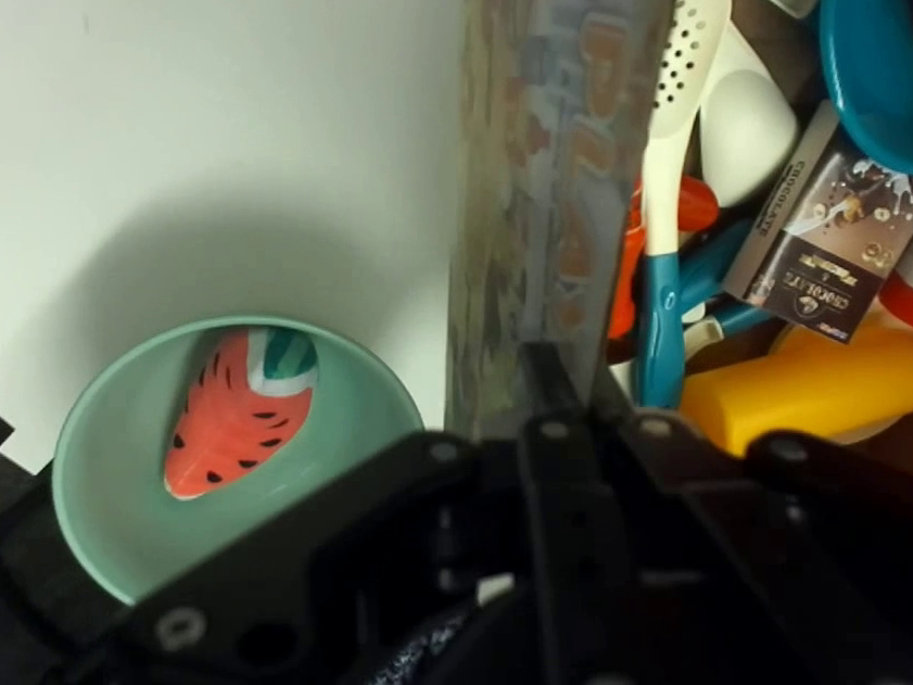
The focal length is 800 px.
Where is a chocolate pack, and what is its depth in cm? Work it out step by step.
Location: (833, 230)
Opposite edges: (784, 318), (872, 161)
Size in the image = sqrt((872 - 784)^2 + (318 - 161)^2) = 180 px
Real size ≈ 6.1 cm
Depth = focal length * real size / size in the image = 800 * 6.1 / 180 = 27.1 cm
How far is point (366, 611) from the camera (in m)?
0.106
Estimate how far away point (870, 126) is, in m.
0.261
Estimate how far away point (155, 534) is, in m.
0.396
